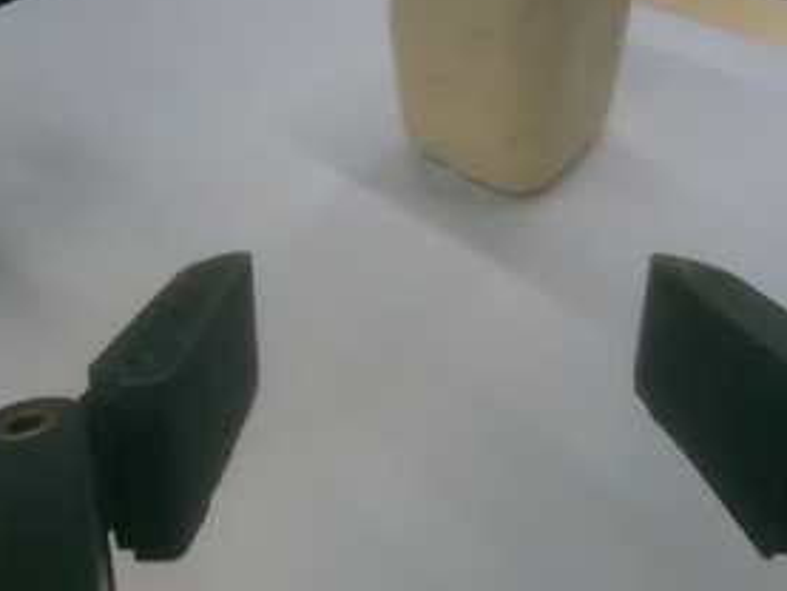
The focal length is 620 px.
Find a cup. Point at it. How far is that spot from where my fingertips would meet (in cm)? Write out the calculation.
Where the fingertips would meet: pixel (439, 297), depth ≈ 11.2 cm
Cup: pixel (515, 44), depth ≈ 22.5 cm
Ahead = object depth − fingertip depth = 22.5 − 11.2 = 11.3 cm
Right of the fingertips ≈ 3.7 cm
Down from the fingertips ≈ -8.4 cm
Distance = √(ahead² + right² + down²) = √(11.3² + 3.7² + (-8.4)²) = 14.6 cm
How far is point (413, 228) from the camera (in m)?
0.286
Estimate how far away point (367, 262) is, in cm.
27.6
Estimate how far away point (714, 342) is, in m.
0.080
